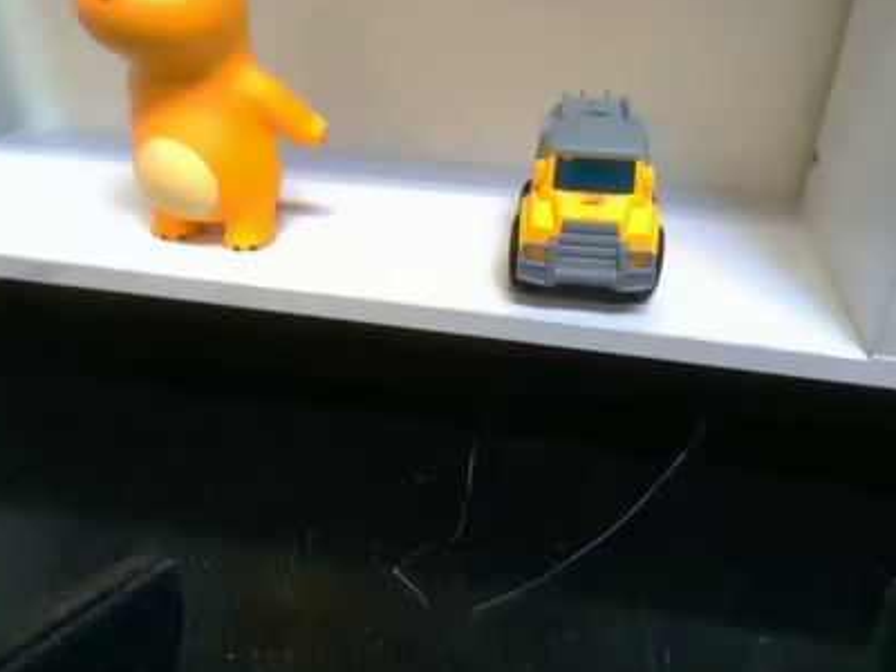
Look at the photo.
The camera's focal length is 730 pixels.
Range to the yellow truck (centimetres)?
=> about 28.9 centimetres
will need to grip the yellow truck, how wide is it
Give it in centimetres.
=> about 5.4 centimetres
